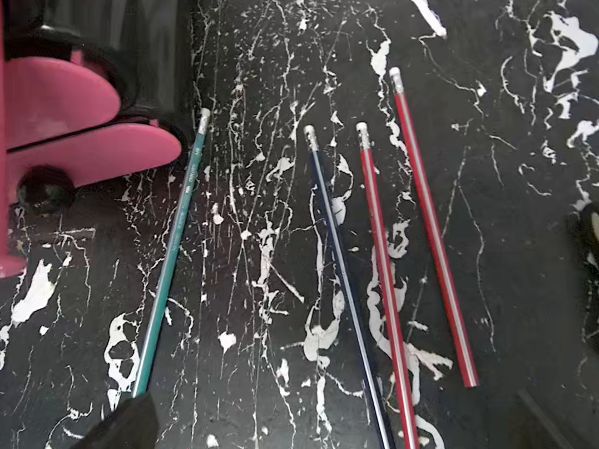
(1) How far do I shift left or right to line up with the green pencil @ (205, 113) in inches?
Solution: left: 3.8 inches
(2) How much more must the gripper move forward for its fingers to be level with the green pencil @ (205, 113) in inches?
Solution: roughly 8.3 inches
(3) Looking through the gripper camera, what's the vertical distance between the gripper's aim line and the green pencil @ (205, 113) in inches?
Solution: up: 0.8 inches
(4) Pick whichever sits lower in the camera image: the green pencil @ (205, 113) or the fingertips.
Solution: the fingertips
